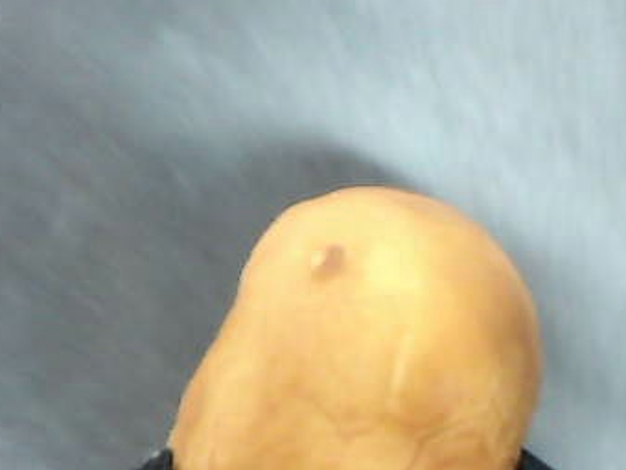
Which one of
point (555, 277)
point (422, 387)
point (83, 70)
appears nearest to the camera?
point (422, 387)

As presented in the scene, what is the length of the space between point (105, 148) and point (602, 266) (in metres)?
0.113

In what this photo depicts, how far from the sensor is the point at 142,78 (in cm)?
19.6

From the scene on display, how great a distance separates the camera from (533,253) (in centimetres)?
17.4

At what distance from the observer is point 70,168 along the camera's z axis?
0.197 m

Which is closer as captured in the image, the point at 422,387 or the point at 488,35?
the point at 422,387

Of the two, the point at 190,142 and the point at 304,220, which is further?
the point at 190,142

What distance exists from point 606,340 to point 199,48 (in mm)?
109

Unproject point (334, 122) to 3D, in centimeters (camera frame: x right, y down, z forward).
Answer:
(0.5, -2.4, 18.6)

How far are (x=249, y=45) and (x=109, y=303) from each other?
0.066 meters

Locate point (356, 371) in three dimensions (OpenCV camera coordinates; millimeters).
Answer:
(6, 18, 109)

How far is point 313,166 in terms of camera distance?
18.6 centimetres

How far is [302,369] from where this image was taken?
0.363 feet

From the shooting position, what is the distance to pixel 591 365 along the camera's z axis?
16.9cm

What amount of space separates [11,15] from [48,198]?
0.144 feet

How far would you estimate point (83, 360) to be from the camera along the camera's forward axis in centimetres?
19.1

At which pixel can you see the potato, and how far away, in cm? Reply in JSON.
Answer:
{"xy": [356, 456], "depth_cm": 10.8}

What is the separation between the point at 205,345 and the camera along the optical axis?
0.185 meters
